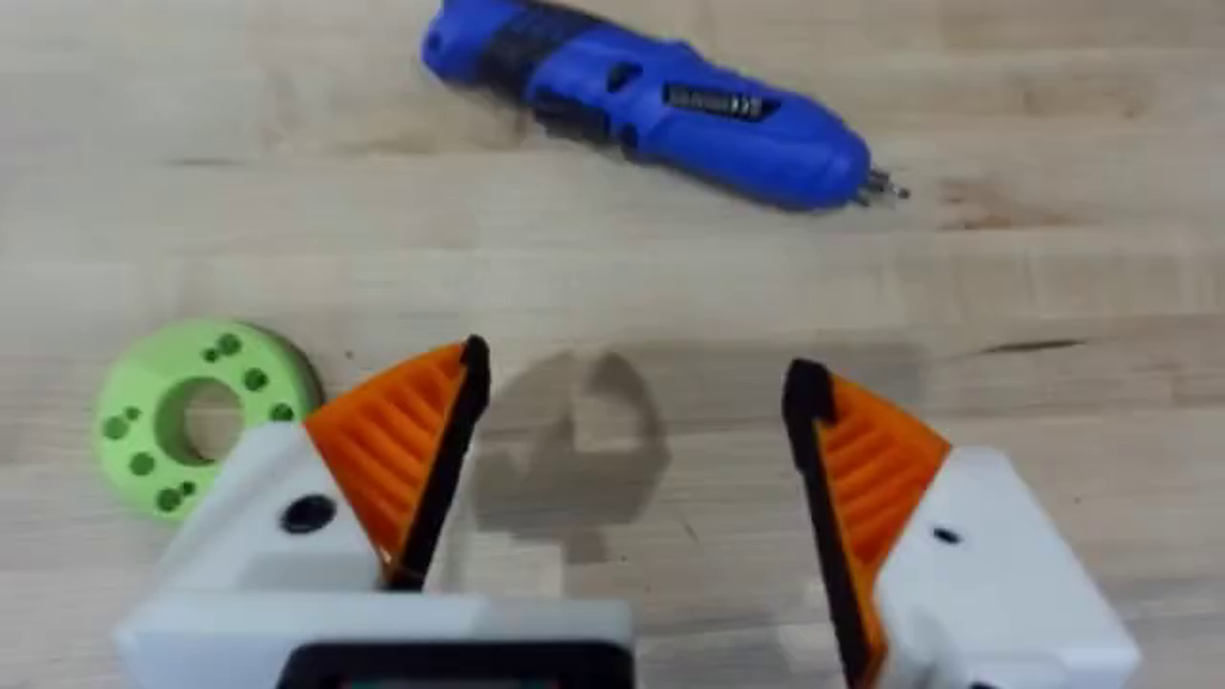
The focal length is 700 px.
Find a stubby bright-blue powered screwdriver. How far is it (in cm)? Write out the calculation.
Pixel: (619, 87)
Endpoints: (652, 159), (689, 47)
Apparent size = √((689 − 652)² + (159 − 47)²) = 118 px
Physical size ≈ 5.1 cm
Distance from the camera = focal length × physical size ÷ apparent size = 700 × 5.1 ÷ 118 = 30.3 cm
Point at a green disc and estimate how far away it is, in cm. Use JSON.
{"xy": [205, 351], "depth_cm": 30.1}
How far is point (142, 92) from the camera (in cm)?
33.0
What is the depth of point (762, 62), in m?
0.346
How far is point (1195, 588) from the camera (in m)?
0.328
